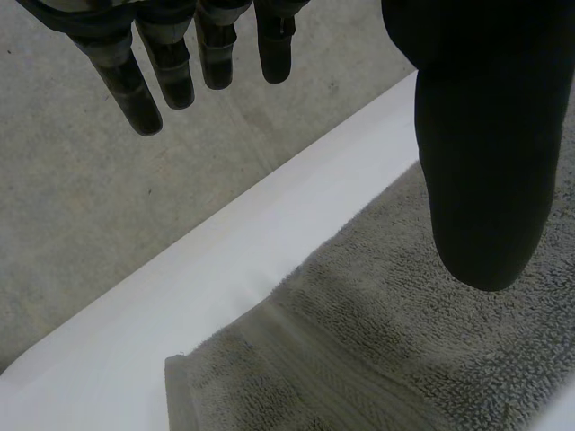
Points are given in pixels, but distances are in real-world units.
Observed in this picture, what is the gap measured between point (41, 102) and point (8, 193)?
0.147 metres

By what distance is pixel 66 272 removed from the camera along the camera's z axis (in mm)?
580

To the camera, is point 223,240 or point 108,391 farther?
point 223,240

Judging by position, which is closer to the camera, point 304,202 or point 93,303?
point 304,202

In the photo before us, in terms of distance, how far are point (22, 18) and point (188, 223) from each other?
386 mm

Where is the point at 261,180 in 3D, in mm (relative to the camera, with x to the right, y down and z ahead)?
(-52, -76, 696)

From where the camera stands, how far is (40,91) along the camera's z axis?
52.7 cm

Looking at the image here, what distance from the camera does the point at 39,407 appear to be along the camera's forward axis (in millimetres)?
382

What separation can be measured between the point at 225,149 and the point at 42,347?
17.23 inches

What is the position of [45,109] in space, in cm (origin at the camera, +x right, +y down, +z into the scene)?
(-37.1, -16.7, 53.3)

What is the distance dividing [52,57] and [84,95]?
0.064 metres

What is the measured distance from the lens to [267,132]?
2.248 ft

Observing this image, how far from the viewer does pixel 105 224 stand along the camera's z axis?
59.3 cm

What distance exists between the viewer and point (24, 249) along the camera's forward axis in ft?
1.808

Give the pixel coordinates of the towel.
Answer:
(360, 360)

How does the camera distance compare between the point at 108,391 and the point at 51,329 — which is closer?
the point at 108,391

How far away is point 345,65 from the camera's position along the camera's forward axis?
28.84 inches

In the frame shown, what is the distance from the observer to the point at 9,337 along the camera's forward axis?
56.1 cm
